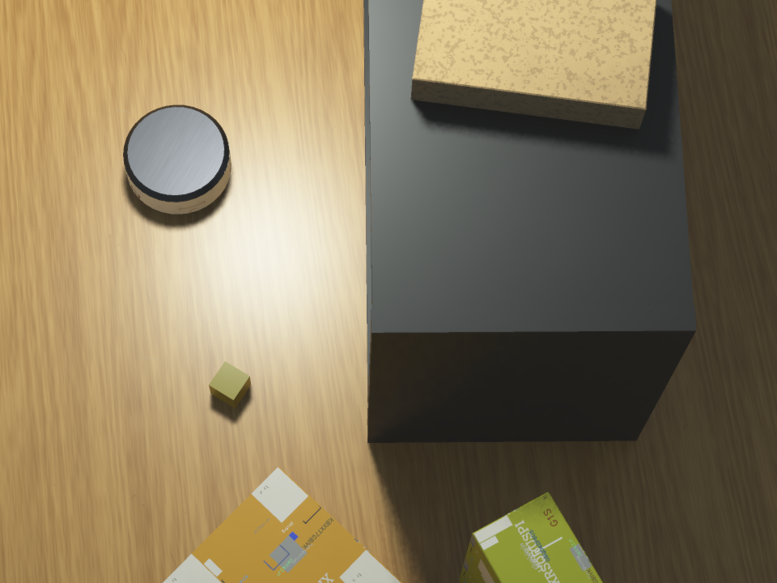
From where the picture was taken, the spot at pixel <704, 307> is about 1.50 m away.
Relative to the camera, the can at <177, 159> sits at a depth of 1.50 m.
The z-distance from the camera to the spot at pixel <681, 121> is 1.56 m.
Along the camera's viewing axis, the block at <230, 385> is 1.45 m out.
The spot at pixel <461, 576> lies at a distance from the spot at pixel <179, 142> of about 0.41 m.
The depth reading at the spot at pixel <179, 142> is 1.51 m.
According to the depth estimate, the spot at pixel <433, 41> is 1.25 m from the camera.
